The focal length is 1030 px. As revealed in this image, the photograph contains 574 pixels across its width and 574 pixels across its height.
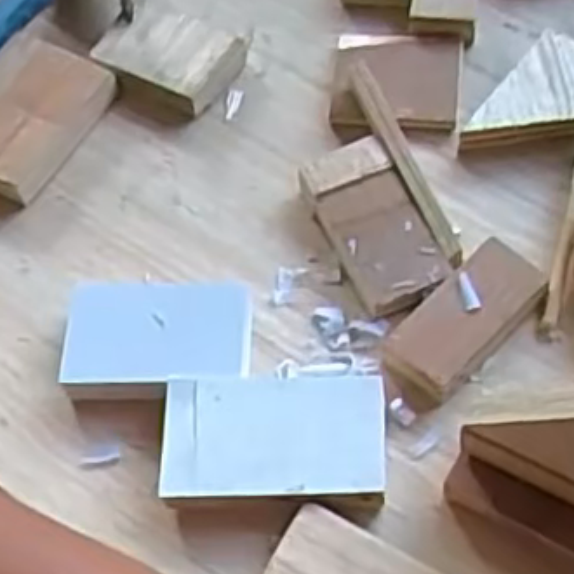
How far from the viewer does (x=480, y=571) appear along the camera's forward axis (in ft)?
1.349

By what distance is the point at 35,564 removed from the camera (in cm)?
31.3

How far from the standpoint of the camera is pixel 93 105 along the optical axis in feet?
1.780

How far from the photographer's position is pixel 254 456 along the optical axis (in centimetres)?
41.9

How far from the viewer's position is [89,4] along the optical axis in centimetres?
58.9

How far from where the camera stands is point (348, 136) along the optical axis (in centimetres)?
51.8

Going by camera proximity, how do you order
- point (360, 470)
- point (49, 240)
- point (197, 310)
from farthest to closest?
point (49, 240), point (197, 310), point (360, 470)

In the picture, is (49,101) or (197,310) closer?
(197,310)

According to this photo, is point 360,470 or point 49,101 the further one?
point 49,101

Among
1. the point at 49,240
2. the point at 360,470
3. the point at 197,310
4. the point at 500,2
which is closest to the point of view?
the point at 360,470

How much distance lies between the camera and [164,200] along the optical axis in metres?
0.517

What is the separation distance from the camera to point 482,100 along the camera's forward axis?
521 millimetres

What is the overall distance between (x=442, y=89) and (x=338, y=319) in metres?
0.138

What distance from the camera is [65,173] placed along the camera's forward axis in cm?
52.7

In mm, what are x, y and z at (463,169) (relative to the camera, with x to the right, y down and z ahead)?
(88, -58, 510)

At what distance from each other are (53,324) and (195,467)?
0.356 ft

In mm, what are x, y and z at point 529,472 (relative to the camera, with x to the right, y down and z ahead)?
(95, 72, 397)

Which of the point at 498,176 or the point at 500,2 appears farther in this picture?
the point at 500,2

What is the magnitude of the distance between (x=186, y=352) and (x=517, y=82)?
0.699 feet

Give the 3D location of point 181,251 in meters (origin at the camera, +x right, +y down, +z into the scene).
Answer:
(-0.050, -0.017, 0.505)

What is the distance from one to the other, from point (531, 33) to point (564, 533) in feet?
0.884

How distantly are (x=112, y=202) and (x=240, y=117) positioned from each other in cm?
8.1

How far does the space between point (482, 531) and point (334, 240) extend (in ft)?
0.494
